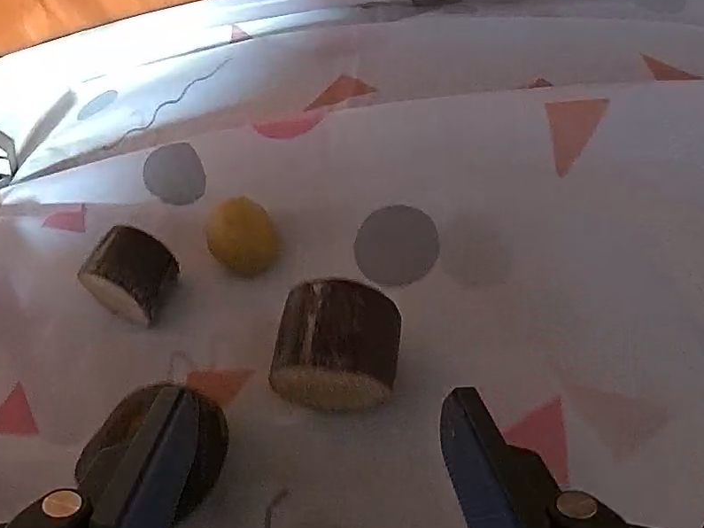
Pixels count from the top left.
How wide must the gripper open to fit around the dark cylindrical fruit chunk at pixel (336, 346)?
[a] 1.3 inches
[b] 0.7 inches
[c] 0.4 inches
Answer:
a
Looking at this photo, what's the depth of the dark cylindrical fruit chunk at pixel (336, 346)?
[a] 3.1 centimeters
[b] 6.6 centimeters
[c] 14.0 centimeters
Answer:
c
